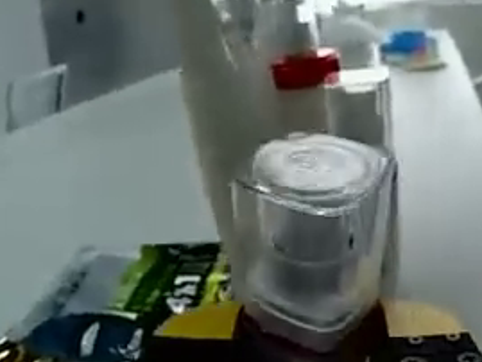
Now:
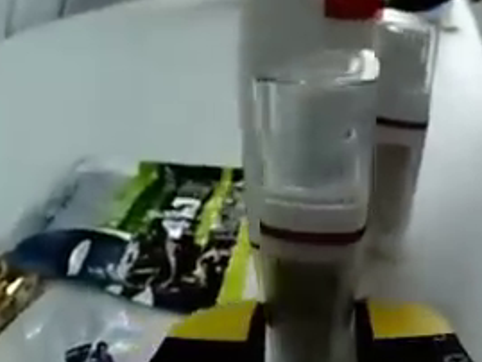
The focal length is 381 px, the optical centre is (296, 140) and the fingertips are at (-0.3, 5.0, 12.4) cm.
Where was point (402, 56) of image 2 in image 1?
[356, 115]
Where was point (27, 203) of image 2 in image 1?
[39, 292]
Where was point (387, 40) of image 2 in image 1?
[340, 102]
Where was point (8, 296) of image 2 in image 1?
out of view
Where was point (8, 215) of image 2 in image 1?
[21, 304]
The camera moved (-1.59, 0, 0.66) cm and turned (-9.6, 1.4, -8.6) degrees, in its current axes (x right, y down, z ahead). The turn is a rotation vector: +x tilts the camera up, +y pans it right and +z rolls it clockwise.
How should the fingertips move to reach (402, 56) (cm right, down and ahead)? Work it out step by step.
Same point in image 1: (356, 115)
Lens distortion: small
Without the rotation = (356, 115) rotated by (9.6, -1.4, 8.6) degrees = (356, 59)
Disparity in x = 356 - 402 = -46 px
Pixels from centre = 356 - 296 = 60 px
Depth = (focal length * move right - pixels from centre * move ahead) / disparity = (381 * (-1.59) - 60 * 0.66) / (-46) = (-605.79 - 39.6) / (-46) = -645.39 / (-46) = 14.0 cm
Right of the camera ~ 4.1 cm
Down from the camera ~ -3.2 cm
From the fingertips = (right, down, depth) - fingertips = (4.1, -3.2, 14.0) - (-0.3, 5.0, 12.4) = (4.4, -8.2, 1.6) cm
Between the fingers? no
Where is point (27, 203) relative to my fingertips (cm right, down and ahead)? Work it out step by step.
Same point in image 1: (39, 292)
Lens distortion: too large to triangulate
Estimated depth ~ 21.8 cm
Right of the camera ~ -19.1 cm
Down from the camera ~ 4.5 cm
From the fingertips = (right, down, depth) - fingertips = (-19.1, 4.5, 21.8) - (-0.3, 5.0, 12.4) = (-18.8, -0.5, 9.4) cm
Between the fingers? no
